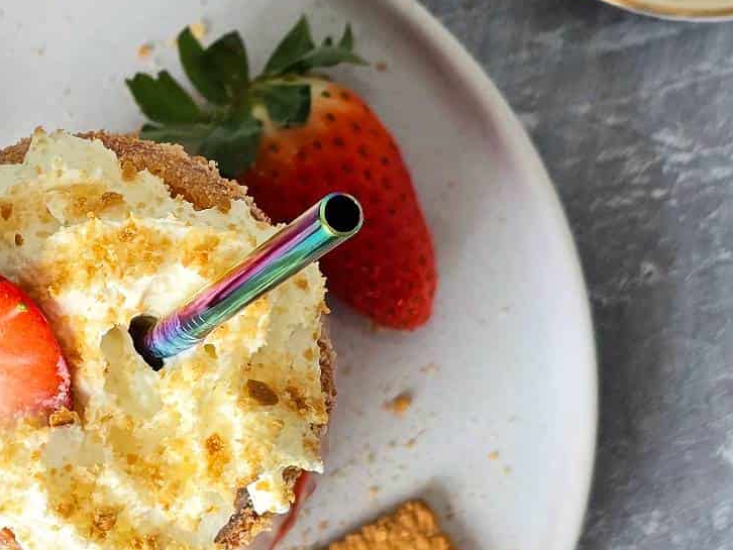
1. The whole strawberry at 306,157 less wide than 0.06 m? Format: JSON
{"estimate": true}
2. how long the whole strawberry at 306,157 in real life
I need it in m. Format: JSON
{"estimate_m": 0.073}
